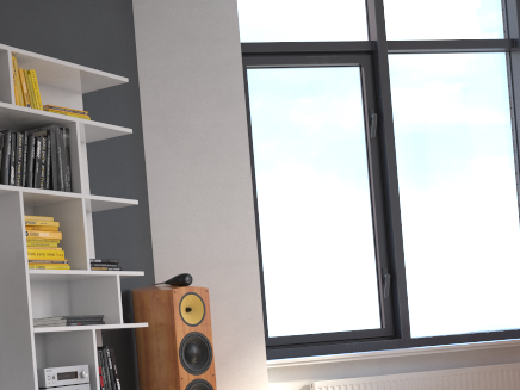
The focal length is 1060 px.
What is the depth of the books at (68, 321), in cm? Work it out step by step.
Edges: (33, 322), (103, 319)
Actual span ≈ 32.5 cm
Span in the image = √((103 - 33)² + (322 - 319)²) = 70 px
Distance from the camera = focal length × actual span / span in the image = 1060 × 32.5 / 70 = 492.1 cm
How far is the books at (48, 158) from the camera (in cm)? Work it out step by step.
Edges: (53, 125), (54, 190)
Actual span ≈ 29.8 cm
Span in the image = √((54 - 53)² + (190 - 125)²) = 65 px
Distance from the camera = focal length × actual span / span in the image = 1060 × 29.8 / 65 = 486.0 cm
